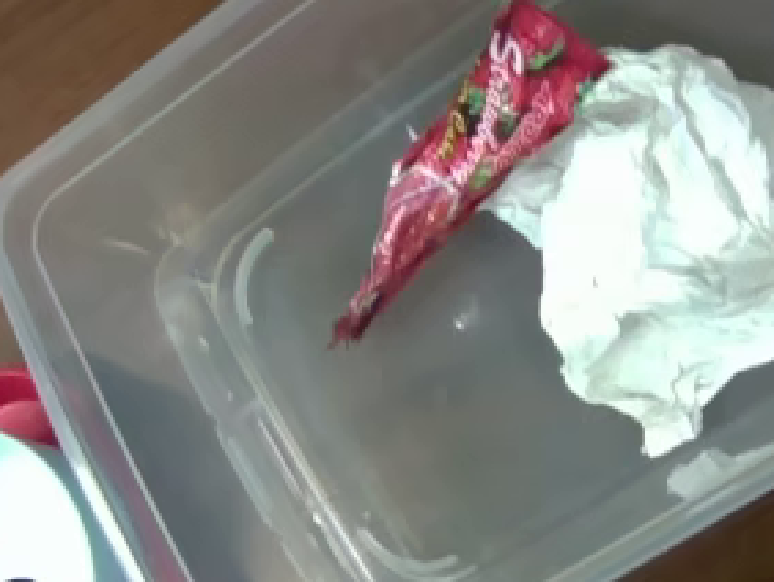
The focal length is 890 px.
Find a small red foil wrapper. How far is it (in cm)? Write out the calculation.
Location: (511, 108)
Endpoints: (343, 341), (563, 26)
Size in the image = √((563 - 343)² + (341 - 26)²) = 384 px
Actual size ≈ 13.4 cm
Distance from the camera = focal length × actual size / size in the image = 890 × 13.4 / 384 = 31.1 cm
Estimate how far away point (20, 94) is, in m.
0.390
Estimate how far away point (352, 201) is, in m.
0.345
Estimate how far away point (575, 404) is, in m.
0.317
